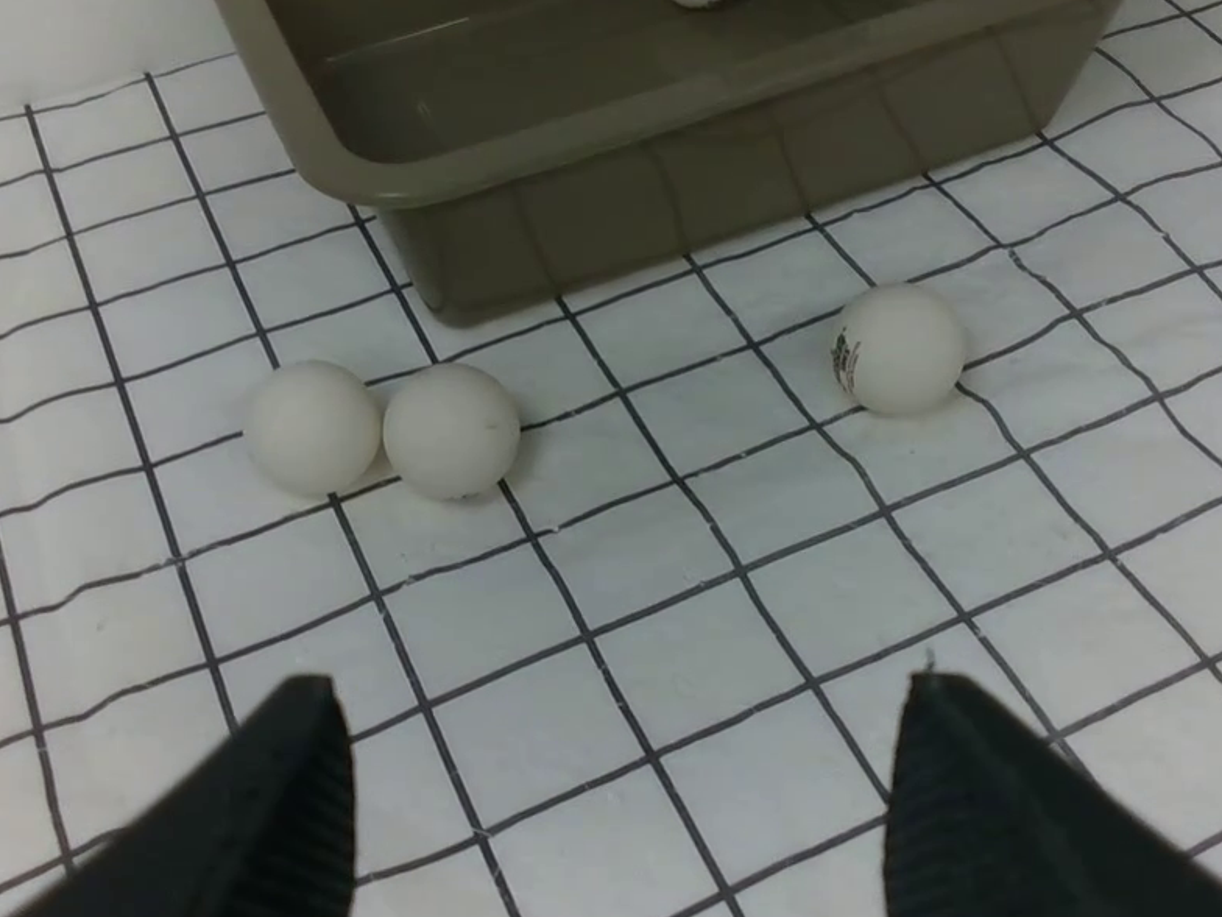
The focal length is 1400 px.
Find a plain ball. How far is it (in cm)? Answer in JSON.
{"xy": [898, 346], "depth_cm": 42.0}
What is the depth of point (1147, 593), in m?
0.398
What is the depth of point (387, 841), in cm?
35.7
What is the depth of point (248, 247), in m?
0.510
